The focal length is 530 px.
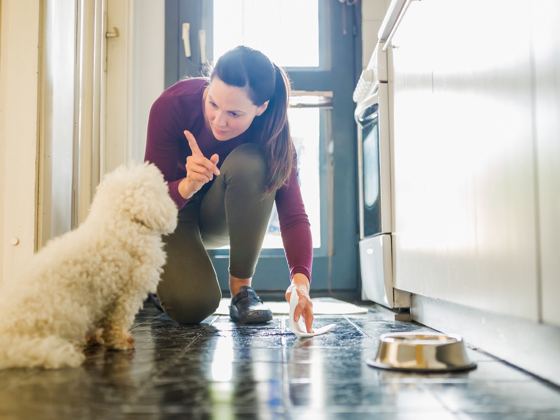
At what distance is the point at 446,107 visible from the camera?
129 cm

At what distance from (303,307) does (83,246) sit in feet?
2.00

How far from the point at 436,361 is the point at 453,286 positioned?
0.27 metres

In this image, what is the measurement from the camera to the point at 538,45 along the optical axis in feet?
2.76

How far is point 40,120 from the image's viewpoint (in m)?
1.68

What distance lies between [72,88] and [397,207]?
1323mm

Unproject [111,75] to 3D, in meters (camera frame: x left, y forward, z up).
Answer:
(0.86, 2.67, 0.68)

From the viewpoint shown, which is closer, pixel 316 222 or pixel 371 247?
pixel 371 247

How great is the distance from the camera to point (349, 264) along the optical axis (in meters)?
2.97

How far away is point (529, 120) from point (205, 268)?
125 centimetres

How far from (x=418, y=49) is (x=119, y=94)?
5.46ft

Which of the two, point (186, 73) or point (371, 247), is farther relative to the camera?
point (186, 73)

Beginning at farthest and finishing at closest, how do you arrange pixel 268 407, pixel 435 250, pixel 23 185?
pixel 23 185 → pixel 435 250 → pixel 268 407

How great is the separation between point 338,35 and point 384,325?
187 cm

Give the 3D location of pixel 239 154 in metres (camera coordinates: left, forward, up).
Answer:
(0.14, 1.80, 0.19)

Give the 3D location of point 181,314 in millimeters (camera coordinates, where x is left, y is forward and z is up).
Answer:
(336, 1778, -353)

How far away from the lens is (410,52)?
5.48 feet

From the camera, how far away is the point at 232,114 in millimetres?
1611

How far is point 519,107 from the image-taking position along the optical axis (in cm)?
90

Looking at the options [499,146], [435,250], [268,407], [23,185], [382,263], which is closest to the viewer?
[268,407]

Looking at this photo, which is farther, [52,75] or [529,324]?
[52,75]

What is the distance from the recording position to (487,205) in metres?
1.04

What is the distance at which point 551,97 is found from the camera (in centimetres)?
80
